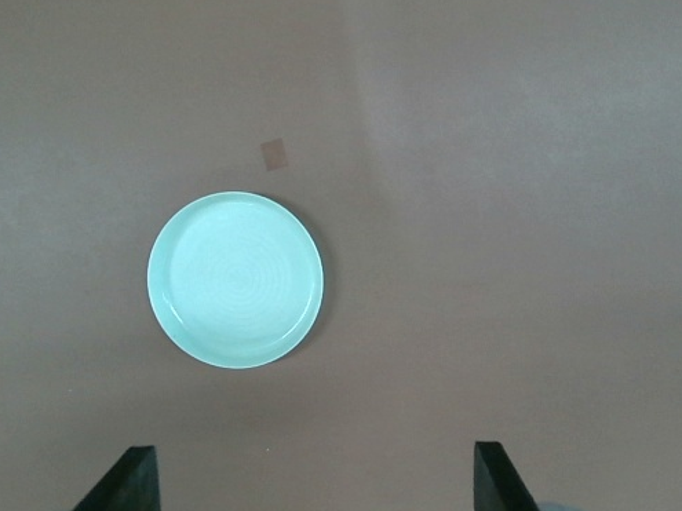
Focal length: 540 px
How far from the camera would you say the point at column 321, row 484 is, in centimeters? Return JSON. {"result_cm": 58.2}
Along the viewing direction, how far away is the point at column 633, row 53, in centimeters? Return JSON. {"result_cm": 52.6}
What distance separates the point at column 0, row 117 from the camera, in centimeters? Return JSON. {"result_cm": 57.5}
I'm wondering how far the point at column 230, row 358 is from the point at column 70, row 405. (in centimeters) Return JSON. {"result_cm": 19.1}
